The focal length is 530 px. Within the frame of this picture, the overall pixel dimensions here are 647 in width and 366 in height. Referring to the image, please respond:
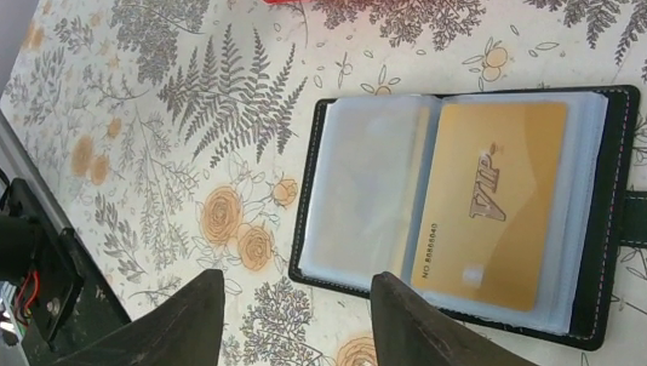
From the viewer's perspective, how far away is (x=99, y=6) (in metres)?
0.520

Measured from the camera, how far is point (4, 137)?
0.614 metres

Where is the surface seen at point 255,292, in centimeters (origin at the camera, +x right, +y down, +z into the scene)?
(-4.1, 6.6, 31.1)

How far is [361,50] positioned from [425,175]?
0.093m

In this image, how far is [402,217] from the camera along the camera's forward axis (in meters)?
0.247

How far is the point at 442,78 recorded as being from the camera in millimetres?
265

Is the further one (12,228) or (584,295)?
(12,228)

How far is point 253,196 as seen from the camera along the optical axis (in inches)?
12.96

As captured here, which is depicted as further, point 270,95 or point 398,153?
point 270,95

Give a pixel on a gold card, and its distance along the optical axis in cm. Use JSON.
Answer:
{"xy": [491, 204], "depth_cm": 22.4}

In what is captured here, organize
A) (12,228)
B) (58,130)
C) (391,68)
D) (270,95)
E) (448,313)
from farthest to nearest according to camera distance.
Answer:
(58,130), (12,228), (270,95), (391,68), (448,313)

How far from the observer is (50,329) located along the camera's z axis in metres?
0.438

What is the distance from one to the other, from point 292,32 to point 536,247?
0.205 metres

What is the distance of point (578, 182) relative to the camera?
20.7 centimetres

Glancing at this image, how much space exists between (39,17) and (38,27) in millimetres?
14

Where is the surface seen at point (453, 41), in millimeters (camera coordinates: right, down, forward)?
(64, -69, 266)

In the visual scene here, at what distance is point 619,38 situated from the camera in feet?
0.719

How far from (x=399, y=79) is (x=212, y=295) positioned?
0.616 ft
